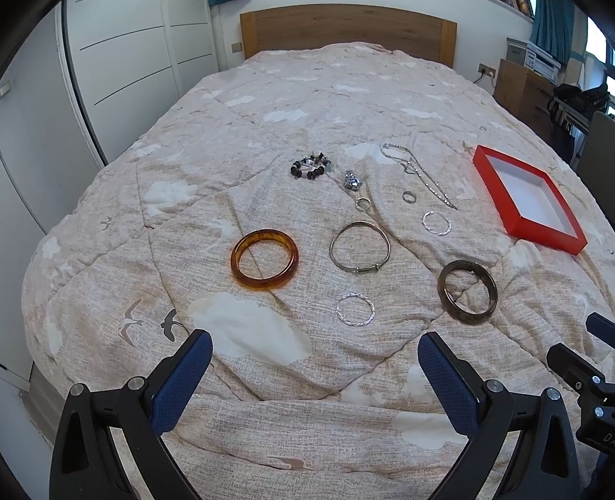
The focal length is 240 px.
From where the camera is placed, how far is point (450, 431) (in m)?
0.138

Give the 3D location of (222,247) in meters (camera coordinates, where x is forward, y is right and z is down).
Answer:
(0.278, -0.100, -0.004)

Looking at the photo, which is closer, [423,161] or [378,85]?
[423,161]

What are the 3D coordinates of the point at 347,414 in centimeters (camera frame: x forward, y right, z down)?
(16.3, 3.1, 13.2)

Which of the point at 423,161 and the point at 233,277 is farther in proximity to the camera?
the point at 423,161

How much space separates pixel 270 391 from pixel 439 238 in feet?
0.807

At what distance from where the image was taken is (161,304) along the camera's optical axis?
230 mm

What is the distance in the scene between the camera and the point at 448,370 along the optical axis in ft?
0.235

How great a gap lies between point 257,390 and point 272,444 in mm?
52

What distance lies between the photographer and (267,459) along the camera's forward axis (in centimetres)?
12.9

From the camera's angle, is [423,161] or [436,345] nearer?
[436,345]

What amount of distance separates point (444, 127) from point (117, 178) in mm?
781

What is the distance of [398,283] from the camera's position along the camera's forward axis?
0.239m

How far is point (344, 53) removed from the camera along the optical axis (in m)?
1.038

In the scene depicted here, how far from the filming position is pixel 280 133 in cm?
44.5

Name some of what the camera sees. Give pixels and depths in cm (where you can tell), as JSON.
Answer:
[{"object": "bed", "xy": [270, 111], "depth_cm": 54.3}, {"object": "amber bangle", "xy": [264, 259]}]

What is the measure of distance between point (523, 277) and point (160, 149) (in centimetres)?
70.8

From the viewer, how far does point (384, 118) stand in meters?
0.496
